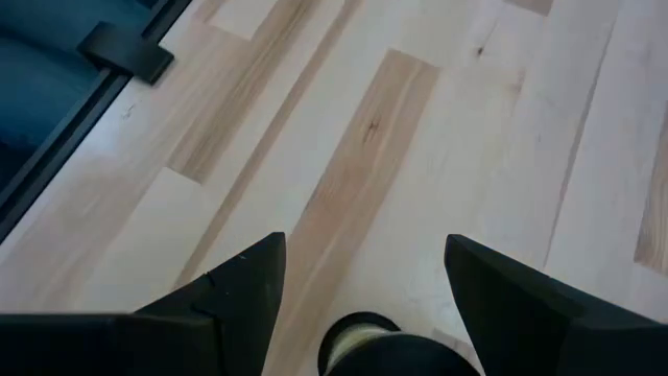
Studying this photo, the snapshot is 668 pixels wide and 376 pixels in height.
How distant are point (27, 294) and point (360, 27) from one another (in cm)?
25.1

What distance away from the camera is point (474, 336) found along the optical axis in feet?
0.29

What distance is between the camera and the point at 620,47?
0.751 feet

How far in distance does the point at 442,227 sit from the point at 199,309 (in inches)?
6.13

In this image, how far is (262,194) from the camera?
195 mm

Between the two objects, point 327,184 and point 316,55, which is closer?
point 327,184

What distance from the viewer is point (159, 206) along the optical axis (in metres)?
0.19

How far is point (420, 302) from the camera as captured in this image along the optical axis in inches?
7.03

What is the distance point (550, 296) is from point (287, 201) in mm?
147

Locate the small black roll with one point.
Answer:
[360,336]

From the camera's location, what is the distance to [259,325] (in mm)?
81

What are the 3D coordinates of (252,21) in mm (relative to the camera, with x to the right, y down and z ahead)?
(-57, -116, 232)

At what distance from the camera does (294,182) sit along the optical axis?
19.8cm

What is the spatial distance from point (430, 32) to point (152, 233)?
0.22 m

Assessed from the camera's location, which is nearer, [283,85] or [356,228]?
[356,228]

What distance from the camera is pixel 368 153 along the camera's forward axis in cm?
20.4

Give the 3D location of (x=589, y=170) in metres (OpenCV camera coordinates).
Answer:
(0.152, -0.012, 0.202)
